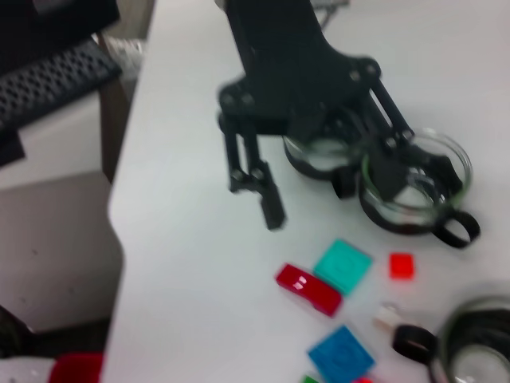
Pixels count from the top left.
- check: width of the teal block @ (343, 265) < 7.4 cm? Write 1 for yes and 0 for no.
- 1
- Range to the blue block @ (343, 361)? Use a full sentence.
- The z-distance from the camera to the blue block @ (343, 361) is 31.2 cm.
- Checking: how far is the black handle @ (464, 219) from my camera right now? Use a full sentence.
- Relative to the camera, the black handle @ (464, 219) sits at a depth of 33.4 cm.
- The teal block @ (343, 265) — depth? Use a full sentence.
- The camera is separated from the teal block @ (343, 265) by 34.8 cm.
